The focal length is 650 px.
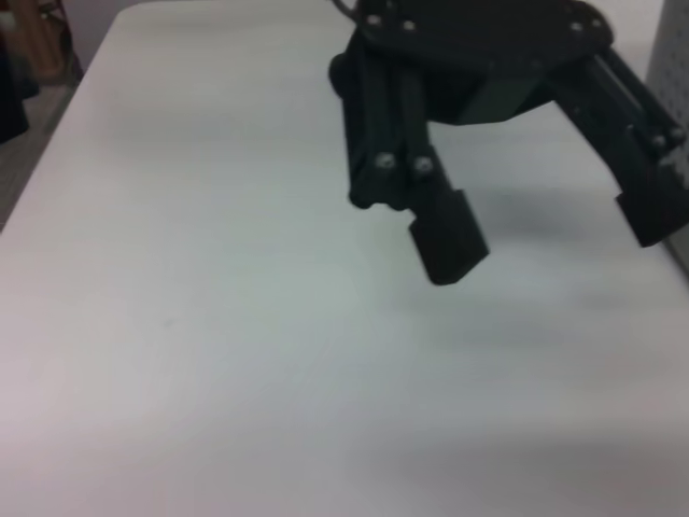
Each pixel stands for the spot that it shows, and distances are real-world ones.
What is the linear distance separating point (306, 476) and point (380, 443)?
0.029m

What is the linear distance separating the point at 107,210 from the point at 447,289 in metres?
0.188

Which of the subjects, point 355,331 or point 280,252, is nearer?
point 355,331

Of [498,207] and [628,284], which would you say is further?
[498,207]

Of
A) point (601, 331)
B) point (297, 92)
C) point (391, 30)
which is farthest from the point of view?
point (297, 92)

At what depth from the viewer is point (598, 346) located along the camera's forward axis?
270mm

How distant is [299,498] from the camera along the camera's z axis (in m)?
0.221

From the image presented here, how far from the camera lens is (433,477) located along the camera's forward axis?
0.225m

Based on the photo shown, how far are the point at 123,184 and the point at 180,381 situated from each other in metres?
0.156

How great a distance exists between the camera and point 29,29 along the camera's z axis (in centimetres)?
209.5

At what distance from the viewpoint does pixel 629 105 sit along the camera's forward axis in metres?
0.216

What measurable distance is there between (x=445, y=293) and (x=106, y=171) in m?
0.215

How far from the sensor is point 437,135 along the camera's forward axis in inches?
15.86

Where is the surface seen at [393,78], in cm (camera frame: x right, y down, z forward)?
(1.3, -5.5, 19.4)

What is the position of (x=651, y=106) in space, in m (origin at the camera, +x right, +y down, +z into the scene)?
(0.099, -0.051, 0.216)

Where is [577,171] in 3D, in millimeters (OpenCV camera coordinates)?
(127, -51, 367)

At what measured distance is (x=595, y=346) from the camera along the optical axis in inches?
10.63

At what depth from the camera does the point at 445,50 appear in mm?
194

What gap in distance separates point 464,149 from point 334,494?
0.234 meters

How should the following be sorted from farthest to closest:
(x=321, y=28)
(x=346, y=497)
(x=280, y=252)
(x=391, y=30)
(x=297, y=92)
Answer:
(x=321, y=28)
(x=297, y=92)
(x=280, y=252)
(x=346, y=497)
(x=391, y=30)

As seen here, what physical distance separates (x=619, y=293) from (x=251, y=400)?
6.61 inches

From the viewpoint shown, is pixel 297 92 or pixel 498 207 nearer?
pixel 498 207

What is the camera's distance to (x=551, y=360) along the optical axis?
26.5cm
